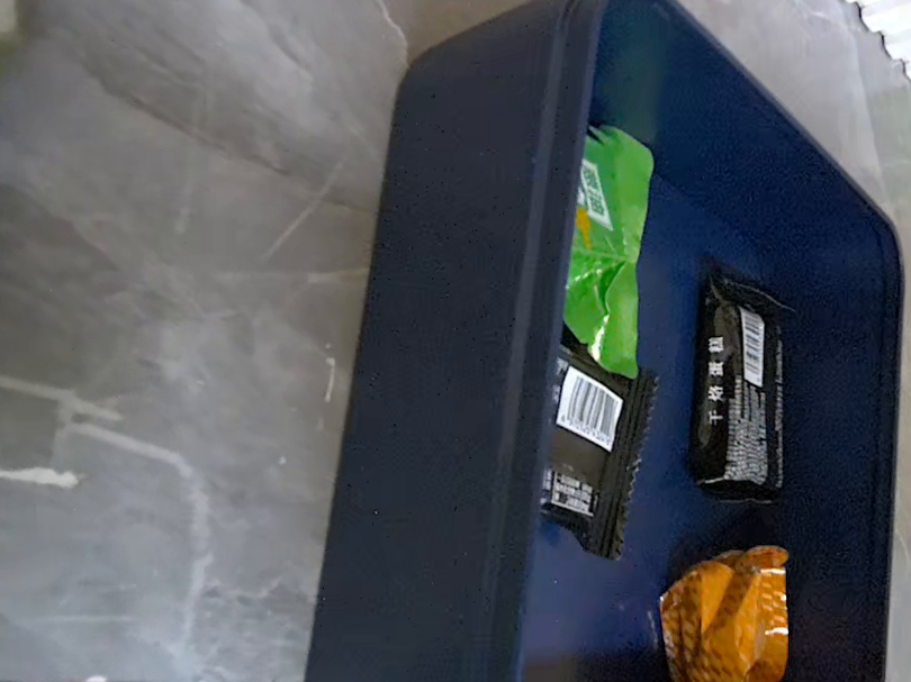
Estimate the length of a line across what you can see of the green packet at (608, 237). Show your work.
Real span ≈ 6.7 cm
Opposite edges: (599, 364), (617, 130)
Span in pixels = √((617 - 599)² + (364 - 130)²) = 235 px
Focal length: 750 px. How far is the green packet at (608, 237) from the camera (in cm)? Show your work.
Depth = focal length · real span / span in pixels = 750 · 6.7 / 235 = 21.4 cm
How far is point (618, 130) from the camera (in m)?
0.23
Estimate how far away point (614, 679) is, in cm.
23.8
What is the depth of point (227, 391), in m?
0.15
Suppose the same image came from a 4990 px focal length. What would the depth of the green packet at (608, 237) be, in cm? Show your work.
Depth = focal length · real span / span in pixels = 4990 · 6.7 / 235 = 142.3 cm
